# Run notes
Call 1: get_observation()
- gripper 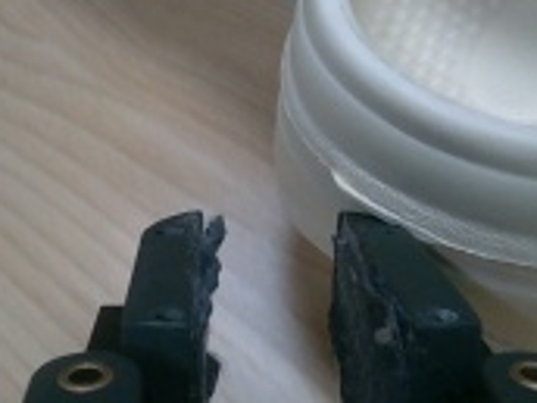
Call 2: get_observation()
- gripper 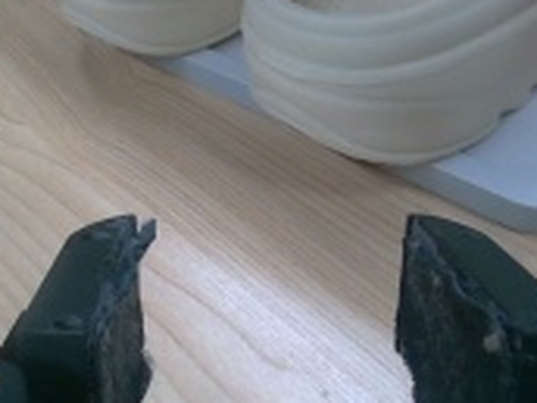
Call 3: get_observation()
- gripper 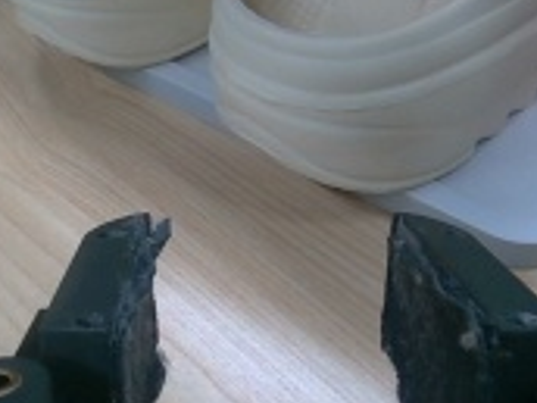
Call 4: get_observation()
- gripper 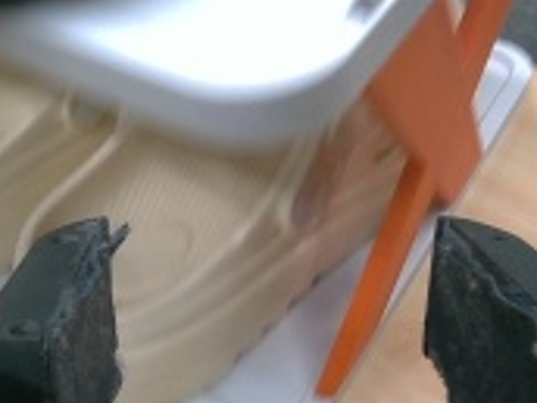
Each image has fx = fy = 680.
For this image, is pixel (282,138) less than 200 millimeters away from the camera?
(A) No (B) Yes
(B)
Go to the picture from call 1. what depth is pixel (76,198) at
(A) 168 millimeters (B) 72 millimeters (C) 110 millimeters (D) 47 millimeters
(A)
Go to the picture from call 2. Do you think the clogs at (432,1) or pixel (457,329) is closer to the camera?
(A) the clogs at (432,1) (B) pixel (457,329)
(B)
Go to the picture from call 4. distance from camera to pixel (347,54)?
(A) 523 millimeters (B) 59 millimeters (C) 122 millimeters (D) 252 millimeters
(C)
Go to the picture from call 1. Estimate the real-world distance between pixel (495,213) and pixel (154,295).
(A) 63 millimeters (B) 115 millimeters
(A)
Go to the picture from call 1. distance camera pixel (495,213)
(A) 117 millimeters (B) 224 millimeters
(A)
